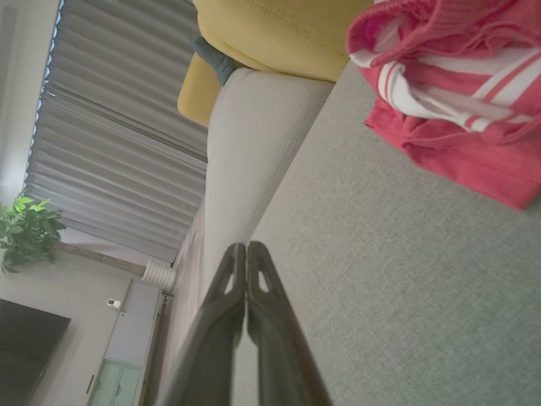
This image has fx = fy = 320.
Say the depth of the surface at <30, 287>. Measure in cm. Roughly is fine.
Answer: 290 centimetres, roughly.
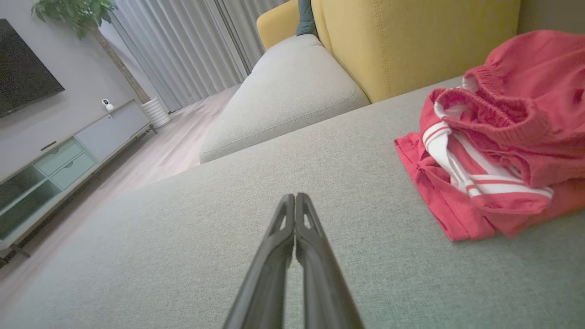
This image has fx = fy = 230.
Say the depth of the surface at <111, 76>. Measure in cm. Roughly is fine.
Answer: 291 centimetres, roughly.
